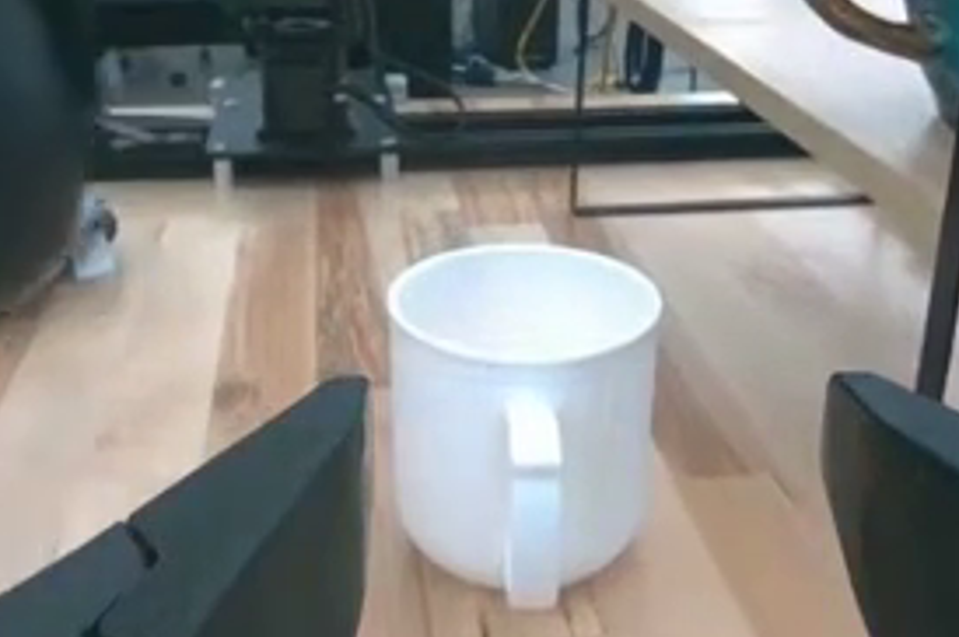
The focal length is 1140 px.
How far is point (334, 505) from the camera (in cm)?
8.9
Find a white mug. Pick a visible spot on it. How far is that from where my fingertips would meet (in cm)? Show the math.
Where the fingertips would meet: at (600, 411), depth ~ 10.9 cm
White mug: at (523, 316), depth ~ 39.7 cm
Forward = object depth - fingertip depth = 39.7 - 10.9 = 28.8 cm
Right of the fingertips ~ 0.1 cm
Down from the fingertips ~ 1.6 cm
Straight-line distance = sqrt(forward**2 + right**2 + down**2) = sqrt(28.8**2 + 0.1**2 + 1.6**2) = 28.8 cm
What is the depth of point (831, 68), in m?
0.417
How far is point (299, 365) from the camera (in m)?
0.511
